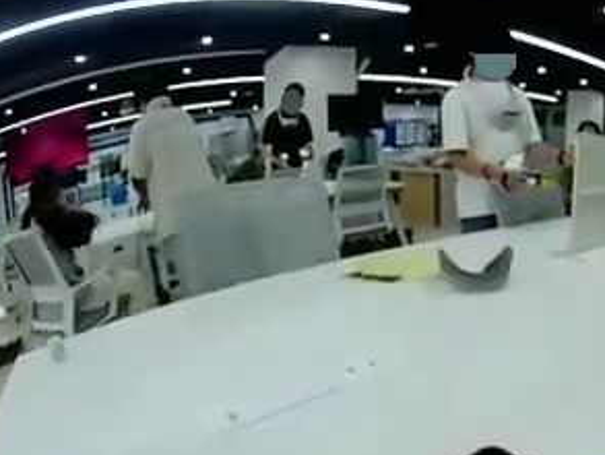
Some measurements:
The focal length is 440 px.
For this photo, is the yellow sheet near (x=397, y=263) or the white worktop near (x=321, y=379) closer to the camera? The white worktop is closer to the camera.
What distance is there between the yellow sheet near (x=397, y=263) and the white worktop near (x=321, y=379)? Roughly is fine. About 0.6 m apart.
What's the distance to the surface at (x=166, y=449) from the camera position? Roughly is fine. I'd say 0.5 m.
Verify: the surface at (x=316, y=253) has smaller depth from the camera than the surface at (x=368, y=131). yes
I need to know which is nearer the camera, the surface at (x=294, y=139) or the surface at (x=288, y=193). The surface at (x=288, y=193) is nearer the lens.
